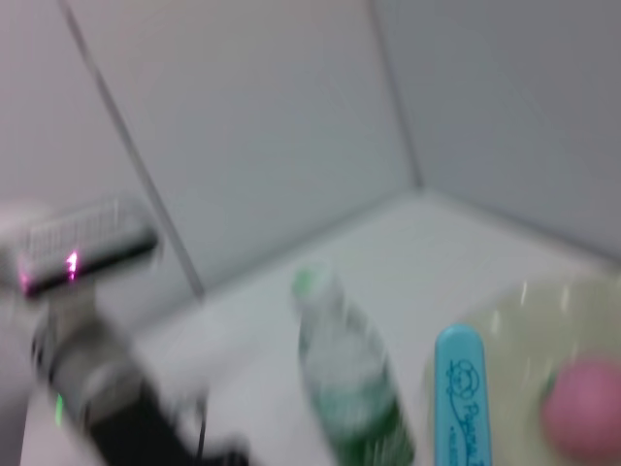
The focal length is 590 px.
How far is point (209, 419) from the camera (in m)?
0.592
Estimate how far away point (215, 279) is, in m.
0.856
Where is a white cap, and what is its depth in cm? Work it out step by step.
Location: (317, 290)
Endpoints: (292, 289), (341, 284)
Size in the image = √((341 − 292)² + (289 − 284)²) = 49 px
Physical size ≈ 3.2 cm
Depth = focal length × physical size ÷ size in the image = 590 × 3.2 ÷ 49 = 38.5 cm
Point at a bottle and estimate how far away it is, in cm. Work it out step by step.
Location: (343, 359)
Endpoints: (304, 382), (386, 357)
Size in the image = √((386 − 304)² + (382 − 357)²) = 86 px
Physical size ≈ 5.8 cm
Depth = focal length × physical size ÷ size in the image = 590 × 5.8 ÷ 86 = 39.8 cm
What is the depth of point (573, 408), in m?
0.383
